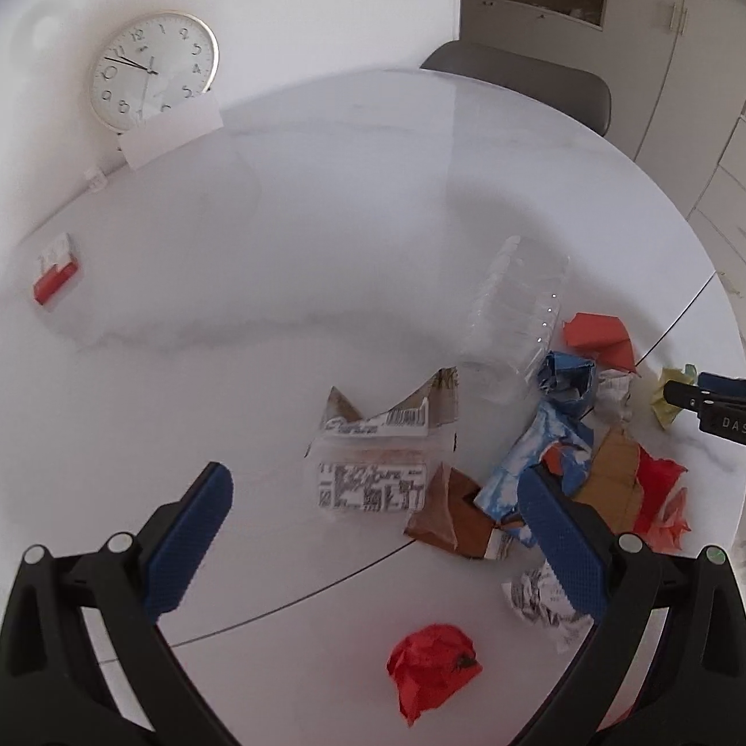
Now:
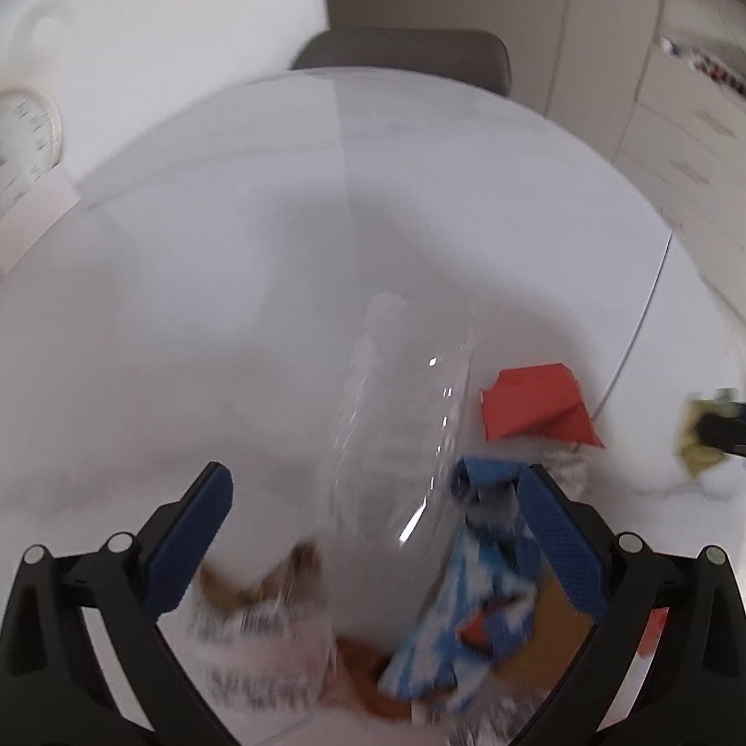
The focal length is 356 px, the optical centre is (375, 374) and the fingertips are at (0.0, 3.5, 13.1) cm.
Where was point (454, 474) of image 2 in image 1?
[545, 359]
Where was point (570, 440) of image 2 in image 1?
[619, 366]
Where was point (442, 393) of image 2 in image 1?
[545, 308]
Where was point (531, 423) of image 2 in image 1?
[595, 342]
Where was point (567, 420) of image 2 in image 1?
[619, 348]
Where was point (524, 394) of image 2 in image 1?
[591, 328]
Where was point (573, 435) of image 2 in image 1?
[621, 363]
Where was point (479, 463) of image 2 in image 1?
[563, 355]
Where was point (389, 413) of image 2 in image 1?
[510, 308]
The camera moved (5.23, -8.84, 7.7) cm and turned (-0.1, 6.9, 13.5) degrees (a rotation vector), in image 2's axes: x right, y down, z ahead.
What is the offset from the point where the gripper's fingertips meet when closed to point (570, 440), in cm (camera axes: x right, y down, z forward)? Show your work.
Same point in image 1: (619, 366)
Lens distortion: too large to triangulate
Depth by eye ≈ 16.8 cm
Right of the camera ≈ 10.5 cm
Down from the camera ≈ 3.5 cm
Offset = (right, down, depth) − fingertips = (10.5, 3.5, 16.8) − (0.0, 3.5, 13.1) = (10.5, 0.0, 3.7) cm
If I closed now, would that point be between the fingertips? no
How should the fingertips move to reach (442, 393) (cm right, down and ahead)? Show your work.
Same point in image 1: (545, 308)
Lens distortion: too large to triangulate
Depth by eye ≈ 20.3 cm
Right of the camera = (x − centre x) × depth / focal length = (442 − 375) × 20.3 / 356 = 3.8 cm
Down from the camera = (y − centre y) × depth / focal length = (393 − 374) × 20.3 / 356 = 1.1 cm
Offset = (right, down, depth) − fingertips = (3.8, 1.1, 20.3) − (0.0, 3.5, 13.1) = (3.8, -2.4, 7.2) cm
If I closed now, would that point be between the fingertips? no
